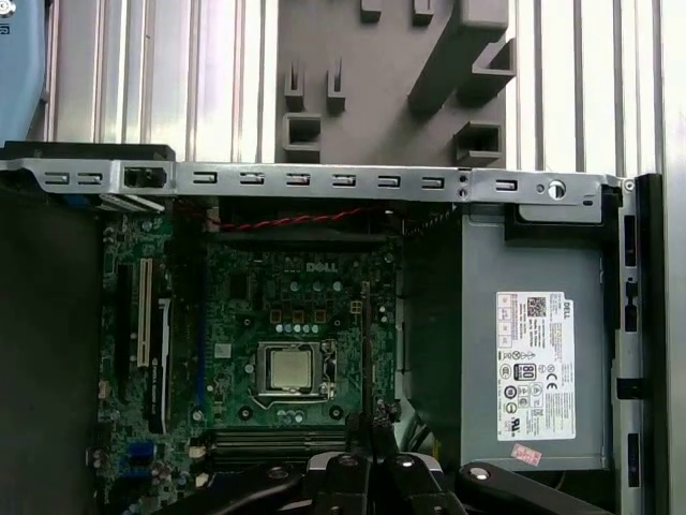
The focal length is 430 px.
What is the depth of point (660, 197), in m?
0.21
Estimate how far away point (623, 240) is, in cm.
21.8
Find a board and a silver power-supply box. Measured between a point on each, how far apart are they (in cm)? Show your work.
Board: pixel (269, 302), depth ~ 35.5 cm
Silver power-supply box: pixel (536, 355), depth ~ 22.3 cm
Difference in the image plane ~ 16.5 cm
Depth difference = 35.5 - 22.3 = 13.2 cm
Straight-line distance = sqrt(difference in the image plane**2 + depth difference**2) = sqrt(16.5**2 + 13.2**2) = 21.1 cm
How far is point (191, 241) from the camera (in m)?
0.32
